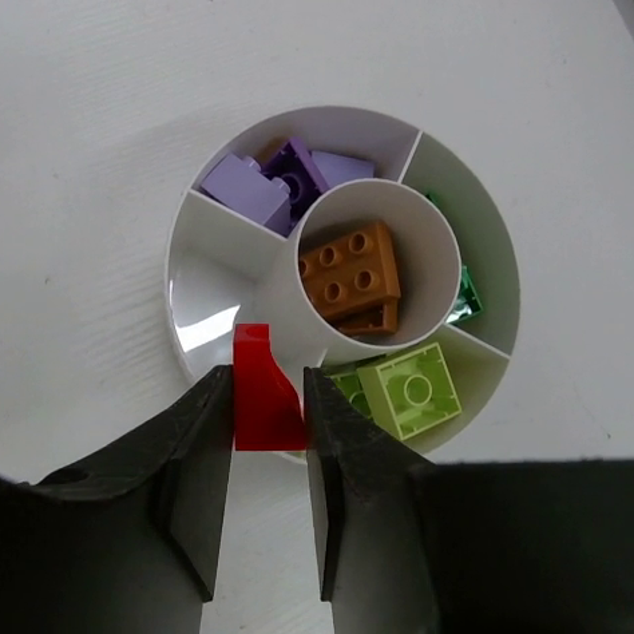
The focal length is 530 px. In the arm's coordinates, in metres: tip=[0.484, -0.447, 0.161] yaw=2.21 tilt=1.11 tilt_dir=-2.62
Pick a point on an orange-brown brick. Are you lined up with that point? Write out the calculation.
Orange-brown brick: pixel (349, 276)
Spot straight below the gripper: (265, 377)
Error right in the picture ≈ 0.045 m
Error up in the picture ≈ 0.047 m
Picture right, in the arm's axes = (cos(yaw), sin(yaw)) = (cos(2.21), sin(2.21)) = (-0.597, 0.803)
Picture up, in the arm's axes = (-sin(yaw), cos(yaw)) = (-0.803, -0.597)
Move = error right · picture right + error up · picture up = 0.045 · (-0.597, 0.803) + 0.047 · (-0.803, -0.597) = (-0.065, 0.008) m
Goal = tip + move = (0.484, -0.447) + (-0.065, 0.008) = (0.419, -0.439) m
Distance to move = √((-0.065)² + 0.008²) = 0.065 m
Lined up (within 0.02 m)? 0.065 ≥ 0.02, so no
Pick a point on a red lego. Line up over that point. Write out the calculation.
Red lego: pixel (269, 416)
Spot straight below the gripper: (265, 377)
Error right in the picture ≈ 0.000 m
Error up in the picture ≈ -0.011 m
Picture right, in the arm's axes = (cos(yaw), sin(yaw)) = (cos(2.21), sin(2.21)) = (-0.597, 0.803)
Picture up, in the arm's axes = (-sin(yaw), cos(yaw)) = (-0.803, -0.597)
Move = error right · picture right + error up · picture up = 0.000 · (-0.597, 0.803) + (-0.011) · (-0.803, -0.597) = (0.009, 0.007) m
Goal = tip + move = (0.484, -0.447) + (0.009, 0.007) = (0.493, -0.440) m
Distance to move = √(0.009² + 0.007²) = 0.011 m
Already lined up (within 0.02 m)? 0.011 < 0.02, so yes
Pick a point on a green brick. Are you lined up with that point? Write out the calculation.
Green brick: pixel (408, 387)
Spot straight below the gripper: (265, 377)
Error right in the picture ≈ 0.070 m
Error up in the picture ≈ 0.002 m
Picture right, in the arm's axes = (cos(yaw), sin(yaw)) = (cos(2.21), sin(2.21)) = (-0.597, 0.803)
Picture up, in the arm's axes = (-sin(yaw), cos(yaw)) = (-0.803, -0.597)
Move = error right · picture right + error up · picture up = 0.070 · (-0.597, 0.803) + 0.002 · (-0.803, -0.597) = (-0.043, 0.055) m
Goal = tip + move = (0.484, -0.447) + (-0.043, 0.055) = (0.441, -0.392) m
Distance to move = √((-0.043)² + 0.055²) = 0.070 m
Lined up (within 0.02 m)? 0.070 ≥ 0.02, so no
